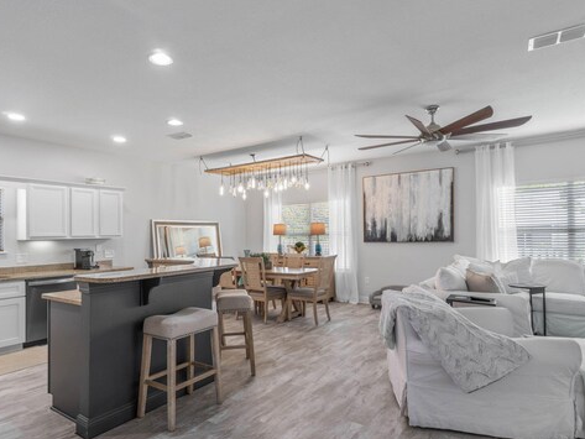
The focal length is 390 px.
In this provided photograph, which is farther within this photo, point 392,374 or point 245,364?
point 245,364

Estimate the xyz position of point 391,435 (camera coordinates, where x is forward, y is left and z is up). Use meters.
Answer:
(2.50, -0.63, -1.40)

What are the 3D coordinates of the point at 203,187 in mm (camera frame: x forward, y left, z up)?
(7548, 1777, 629)

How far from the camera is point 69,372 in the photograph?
2596 millimetres

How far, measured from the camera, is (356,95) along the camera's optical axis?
12.5 ft

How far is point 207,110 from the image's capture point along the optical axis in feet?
13.3

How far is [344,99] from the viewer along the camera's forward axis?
3.88 meters

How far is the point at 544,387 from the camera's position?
244 cm

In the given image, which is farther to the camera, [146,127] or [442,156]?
[442,156]

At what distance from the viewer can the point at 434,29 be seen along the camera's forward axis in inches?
104

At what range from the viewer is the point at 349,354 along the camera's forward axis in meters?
4.17

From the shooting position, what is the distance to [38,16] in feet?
7.40

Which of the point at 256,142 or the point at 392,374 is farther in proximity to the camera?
the point at 256,142

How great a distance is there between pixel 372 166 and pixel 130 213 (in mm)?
4294

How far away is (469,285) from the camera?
456cm

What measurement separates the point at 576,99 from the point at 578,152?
68.4 inches

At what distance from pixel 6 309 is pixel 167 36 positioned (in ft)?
11.9

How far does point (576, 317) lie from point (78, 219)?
6.27 meters

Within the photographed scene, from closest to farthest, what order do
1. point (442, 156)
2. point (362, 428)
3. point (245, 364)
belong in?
point (362, 428), point (245, 364), point (442, 156)

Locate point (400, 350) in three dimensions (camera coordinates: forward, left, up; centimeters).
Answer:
(286, -78, -96)

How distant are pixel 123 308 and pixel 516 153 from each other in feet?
19.0

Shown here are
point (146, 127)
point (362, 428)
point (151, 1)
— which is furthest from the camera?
point (146, 127)

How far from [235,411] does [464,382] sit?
5.17ft
